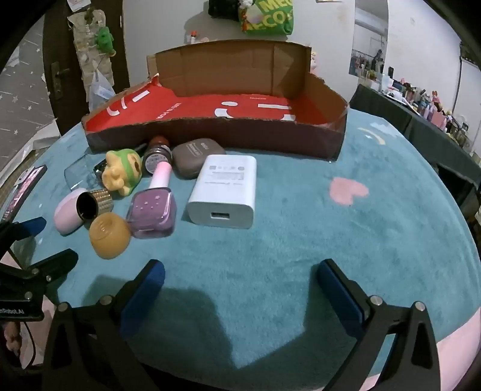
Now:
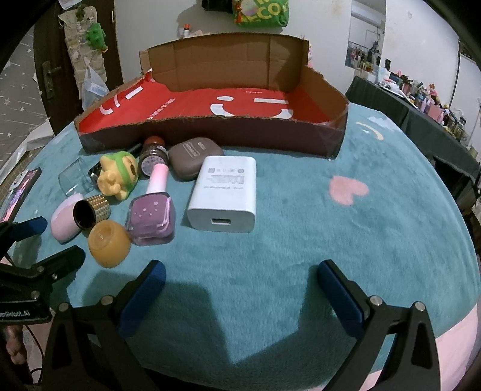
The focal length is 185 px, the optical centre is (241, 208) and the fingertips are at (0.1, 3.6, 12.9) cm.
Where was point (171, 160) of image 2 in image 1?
[174, 159]
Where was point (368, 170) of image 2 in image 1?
[369, 174]
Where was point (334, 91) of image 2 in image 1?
[334, 94]
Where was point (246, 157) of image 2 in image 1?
[246, 156]
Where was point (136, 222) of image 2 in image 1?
[137, 214]
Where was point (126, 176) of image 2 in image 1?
[130, 172]
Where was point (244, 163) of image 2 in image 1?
[245, 162]
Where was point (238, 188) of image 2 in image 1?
[238, 184]
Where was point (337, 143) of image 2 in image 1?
[337, 146]
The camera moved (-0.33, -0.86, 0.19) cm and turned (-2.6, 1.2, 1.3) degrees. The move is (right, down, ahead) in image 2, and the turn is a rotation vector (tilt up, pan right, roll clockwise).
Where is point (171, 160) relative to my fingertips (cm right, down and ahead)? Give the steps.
In image 1: (174, 159)
Lens distortion: small
Corrected for the turn = (174, 159) rotated by (2.6, -1.2, -1.3) degrees = (167, 151)
Shift in y = 151 − 160 = -9 px, too small to triangulate
Estimated depth ≈ 16.5 cm
Right of the camera ≈ -6.8 cm
Down from the camera ≈ -4.6 cm
Offset = (right, down, depth) − fingertips = (-6.8, -4.6, 16.5) − (0.1, 3.6, 12.9) = (-6.9, -8.2, 3.6) cm
Between the fingers? no
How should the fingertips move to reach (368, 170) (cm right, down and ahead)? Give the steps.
In image 1: (369, 174)
Lens distortion: too large to triangulate
Estimated depth ≈ 18.2 cm
Right of the camera ≈ 15.4 cm
Down from the camera ≈ -4.6 cm
Offset = (right, down, depth) − fingertips = (15.4, -4.6, 18.2) − (0.1, 3.6, 12.9) = (15.3, -8.2, 5.3) cm
Between the fingers? no
